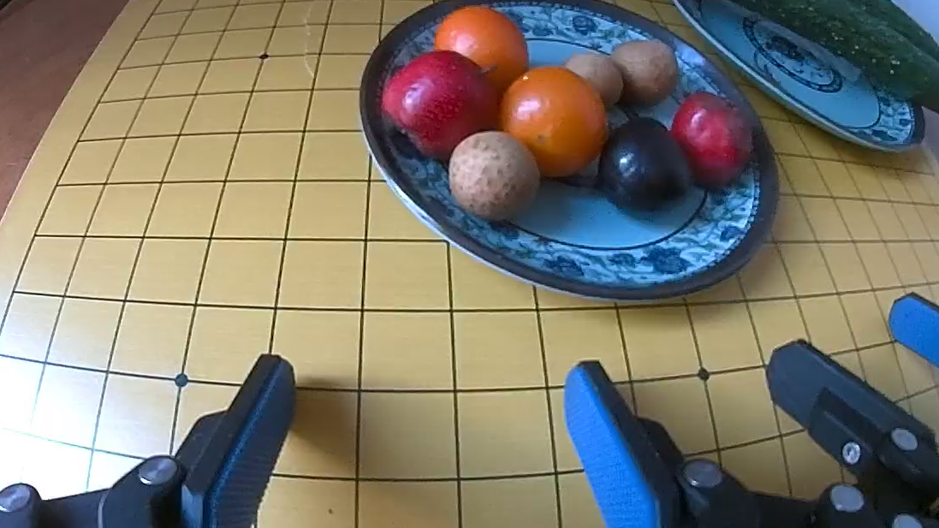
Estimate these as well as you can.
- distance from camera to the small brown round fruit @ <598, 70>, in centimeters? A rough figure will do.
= 16
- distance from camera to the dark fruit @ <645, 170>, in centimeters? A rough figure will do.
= 14
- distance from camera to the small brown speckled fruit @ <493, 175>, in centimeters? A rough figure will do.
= 13
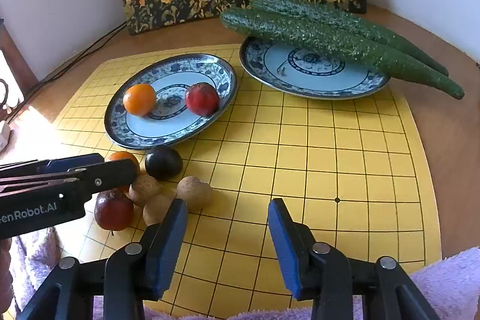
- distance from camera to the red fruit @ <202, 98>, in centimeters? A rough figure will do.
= 19
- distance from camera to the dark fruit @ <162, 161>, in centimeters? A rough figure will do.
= 17
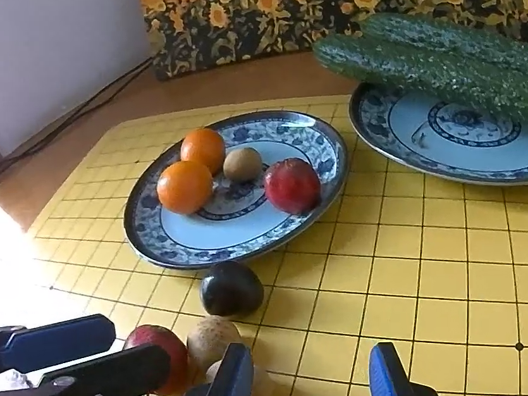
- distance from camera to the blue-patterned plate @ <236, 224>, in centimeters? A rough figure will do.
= 22
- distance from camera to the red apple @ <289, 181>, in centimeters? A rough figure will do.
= 20
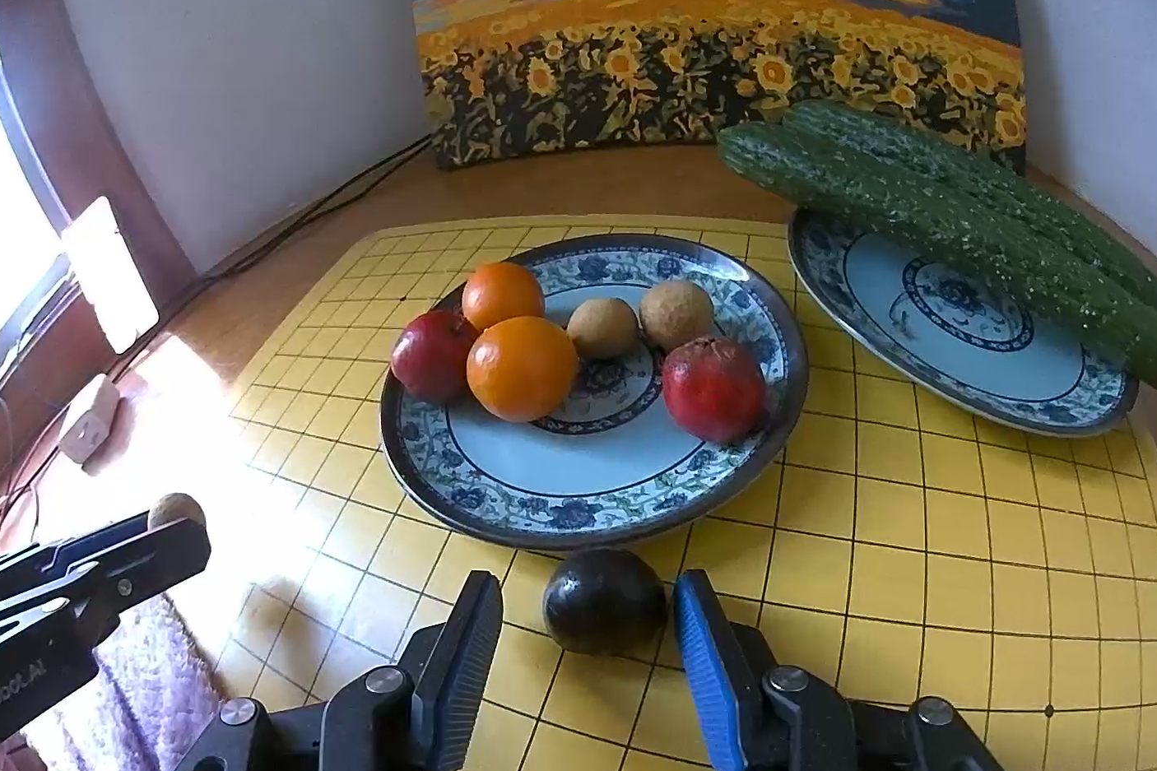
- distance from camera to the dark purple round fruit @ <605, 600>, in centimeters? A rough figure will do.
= 11
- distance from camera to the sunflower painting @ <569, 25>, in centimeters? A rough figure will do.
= 27
